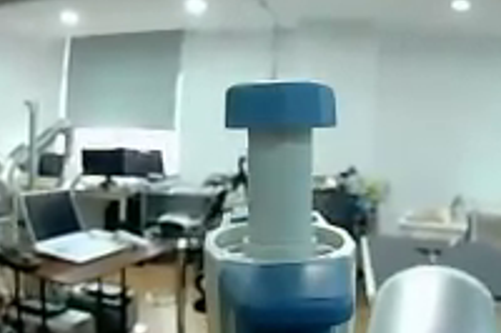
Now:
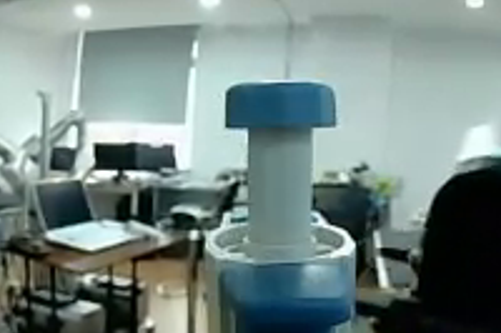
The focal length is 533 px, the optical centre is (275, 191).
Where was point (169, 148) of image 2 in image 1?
[156, 154]
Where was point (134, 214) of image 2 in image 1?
[122, 220]
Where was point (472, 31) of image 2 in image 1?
[458, 34]
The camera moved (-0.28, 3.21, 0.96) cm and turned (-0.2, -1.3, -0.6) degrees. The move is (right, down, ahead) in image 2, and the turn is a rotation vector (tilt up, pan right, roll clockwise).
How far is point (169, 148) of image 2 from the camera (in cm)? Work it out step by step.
Match in image 1: (156, 154)
Lens distortion: small
With the camera's turn undone = (156, 154) rotated by (0.2, 1.3, 0.6) degrees = (169, 151)
Disparity in y = 151 - 148 = 3 px, too small to triangulate
Estimated depth ≈ 582.3 cm
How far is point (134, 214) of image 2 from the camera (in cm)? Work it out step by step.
Match in image 1: (122, 220)
Lens distortion: small
With the camera's turn undone = (122, 220) rotated by (0.2, 1.3, 0.6) degrees = (135, 216)
Disparity in y = 216 - 214 = 2 px, too small to triangulate
Estimated depth ≈ 552.9 cm
